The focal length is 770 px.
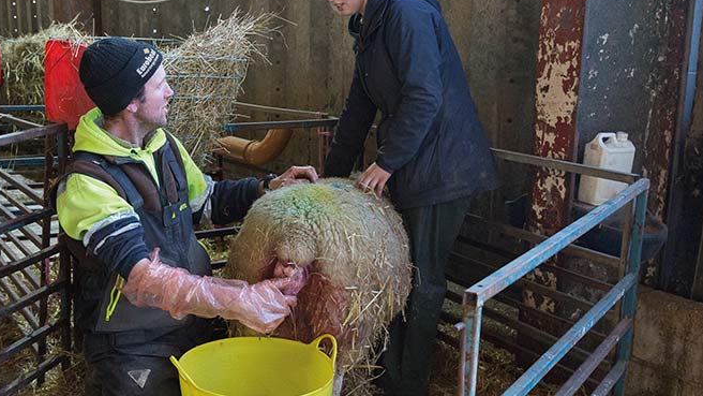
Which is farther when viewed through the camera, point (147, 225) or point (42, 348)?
point (42, 348)

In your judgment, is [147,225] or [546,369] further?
[147,225]

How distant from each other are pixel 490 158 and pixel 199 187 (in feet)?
4.32

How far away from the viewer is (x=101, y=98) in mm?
2858

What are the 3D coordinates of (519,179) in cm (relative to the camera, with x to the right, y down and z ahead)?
(91, -10, 422)

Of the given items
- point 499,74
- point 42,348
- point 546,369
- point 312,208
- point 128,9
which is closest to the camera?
point 546,369

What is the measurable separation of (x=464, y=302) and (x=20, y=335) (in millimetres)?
3392

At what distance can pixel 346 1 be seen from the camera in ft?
10.9

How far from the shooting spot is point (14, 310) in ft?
10.4

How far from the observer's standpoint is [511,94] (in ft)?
13.7

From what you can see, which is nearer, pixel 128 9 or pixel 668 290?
pixel 668 290

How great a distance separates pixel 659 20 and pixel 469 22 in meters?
1.07

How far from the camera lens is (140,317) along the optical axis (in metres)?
2.96

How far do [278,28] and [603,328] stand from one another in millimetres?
3477

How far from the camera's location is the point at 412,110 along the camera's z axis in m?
3.17

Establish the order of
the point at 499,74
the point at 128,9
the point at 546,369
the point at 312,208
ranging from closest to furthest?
the point at 546,369 < the point at 312,208 < the point at 499,74 < the point at 128,9

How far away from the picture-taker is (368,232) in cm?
290

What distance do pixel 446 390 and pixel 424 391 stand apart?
0.15 metres

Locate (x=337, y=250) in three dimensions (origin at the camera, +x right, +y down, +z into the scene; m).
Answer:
(-0.05, 0.19, 2.76)

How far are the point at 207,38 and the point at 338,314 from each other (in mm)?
2142

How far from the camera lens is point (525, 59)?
4.10 m

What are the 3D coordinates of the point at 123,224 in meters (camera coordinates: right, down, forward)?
(-0.80, 0.09, 2.65)

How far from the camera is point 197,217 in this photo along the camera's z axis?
3470 millimetres
